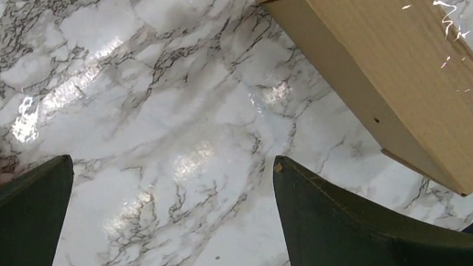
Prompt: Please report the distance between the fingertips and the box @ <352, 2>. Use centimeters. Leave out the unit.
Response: 13.6

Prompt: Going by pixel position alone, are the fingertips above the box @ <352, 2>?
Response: no

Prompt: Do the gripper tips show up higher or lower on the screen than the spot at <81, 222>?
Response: higher

